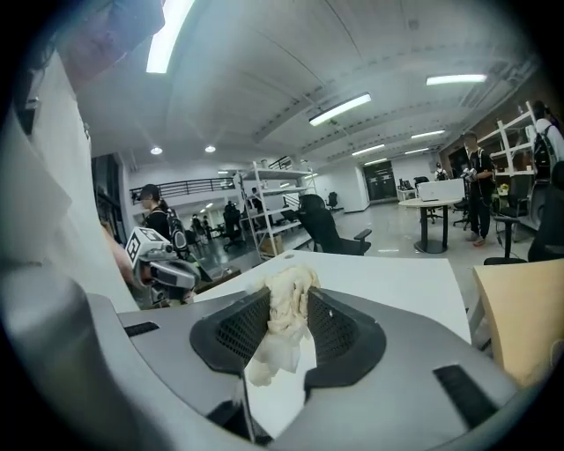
The tissue at (x=286, y=309) has a depth from the camera of 10 cm.
The surface at (x=257, y=168) appears at a camera distance of 230 cm.
The surface at (x=319, y=189) is more remote from the camera than the surface at (x=359, y=141) by 183 cm.
The depth of the surface at (x=253, y=128) is 257 cm.
Looking through the camera, the surface at (x=241, y=118) is about 216 cm away.
